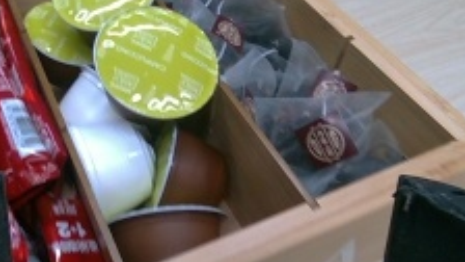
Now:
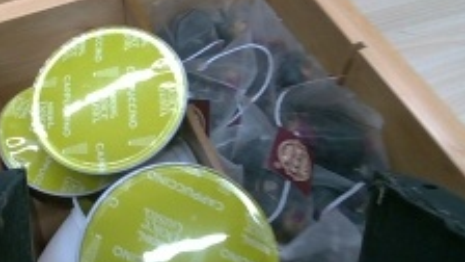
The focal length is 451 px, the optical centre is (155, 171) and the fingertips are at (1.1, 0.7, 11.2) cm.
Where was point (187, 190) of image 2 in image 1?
[159, 21]
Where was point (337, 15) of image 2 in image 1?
out of view
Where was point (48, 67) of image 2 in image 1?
out of view
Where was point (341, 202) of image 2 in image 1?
[261, 57]
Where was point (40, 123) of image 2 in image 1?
[59, 6]
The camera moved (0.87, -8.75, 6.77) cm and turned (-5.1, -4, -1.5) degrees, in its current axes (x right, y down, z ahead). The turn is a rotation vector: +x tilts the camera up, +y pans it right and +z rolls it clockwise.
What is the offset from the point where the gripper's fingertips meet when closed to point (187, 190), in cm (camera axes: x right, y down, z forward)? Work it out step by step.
In image 1: (159, 21)
Lens distortion: small
Corrected for the turn = (159, 21) rotated by (5.1, 4, 1.5) degrees = (196, -25)
Parallax in y = -25 - 190 = -215 px
Pixels from centre = -25 - 171 = -196 px
Depth = (focal length × move down - pixels from centre × move ahead) / parallax = (451 × (-8.75) - (-196) × 6.77) / (-215) = (-3946.25 - (-1326.92)) / (-215) = -2619.33 / (-215) = 12.2 cm
Right of the camera = (x - centre x) × depth / focal length = (187 - 155) × 12.2 / 451 = 0.9 cm
Down from the camera = (y - centre y) × depth / focal length = (190 - 171) × 12.2 / 451 = 0.5 cm
From the fingertips = (right, down, depth) - fingertips = (0.9, 0.5, 12.2) - (1.1, 0.7, 11.2) = (-0.2, -0.2, 1.0) cm
Between the fingers? maybe
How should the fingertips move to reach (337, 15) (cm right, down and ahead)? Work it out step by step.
In image 1: out of view, so can't triangulate
Estimated depth ≈ 17.3 cm
Right of the camera = (x - centre x) × depth / focal length = (337 - 155) × 17.3 / 451 = 7.0 cm
Down from the camera = (y - centre y) × depth / focal length = (15 - 171) × 17.3 / 451 = -6.0 cm
From the fingertips = (right, down, depth) - fingertips = (7.0, -6.0, 17.3) - (1.1, 0.7, 11.2) = (5.9, -6.7, 6.1) cm
Between the fingers? no
